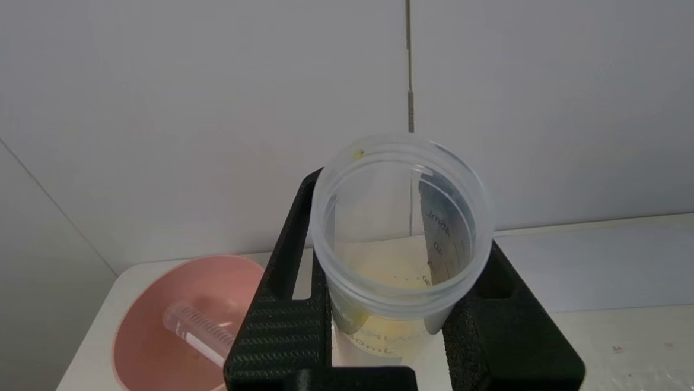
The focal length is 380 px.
depth reading for the point at [467, 136] - 38.8 centimetres
the point at [223, 278] depth - 41.3 centimetres
the point at [298, 91] camera range - 35.3 centimetres
closest between the point at [185, 163] and the point at [559, 13] - The point at [559, 13]
the point at [556, 293] distance from viewpoint - 39.9 centimetres
